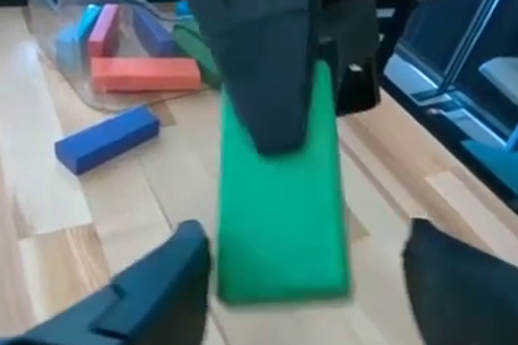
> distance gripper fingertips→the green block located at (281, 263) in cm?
0.8 cm.
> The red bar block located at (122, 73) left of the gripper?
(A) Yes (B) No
A
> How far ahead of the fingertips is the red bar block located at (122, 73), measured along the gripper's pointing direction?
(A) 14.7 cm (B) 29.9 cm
B
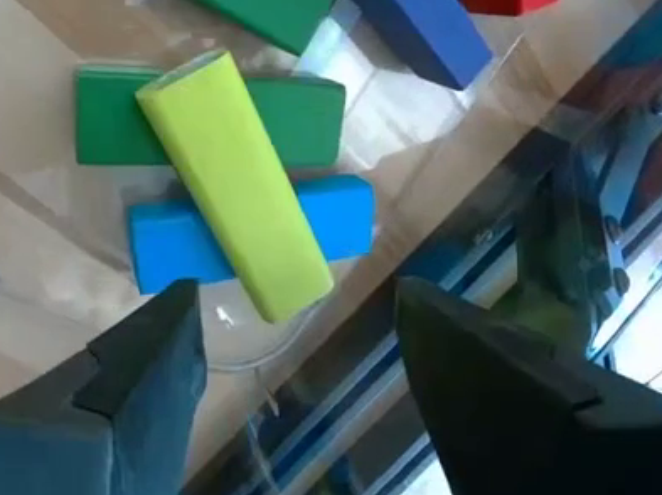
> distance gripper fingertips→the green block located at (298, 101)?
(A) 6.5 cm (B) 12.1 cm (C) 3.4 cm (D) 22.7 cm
A
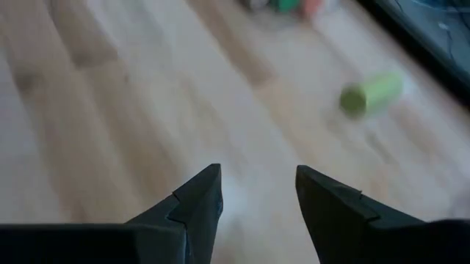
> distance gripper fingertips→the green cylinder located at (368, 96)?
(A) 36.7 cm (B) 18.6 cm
B
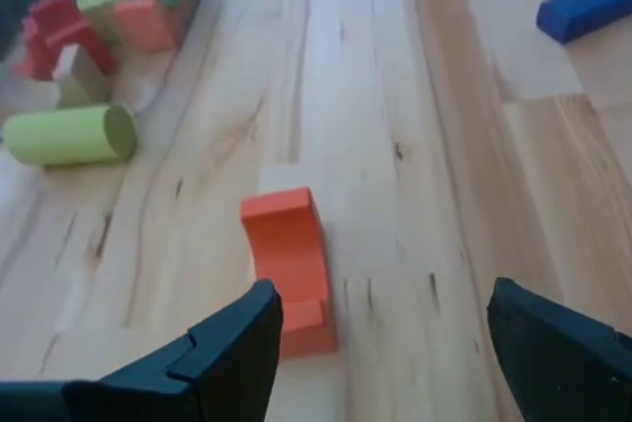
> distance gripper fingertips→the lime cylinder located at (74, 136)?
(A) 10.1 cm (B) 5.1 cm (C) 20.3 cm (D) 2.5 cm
C
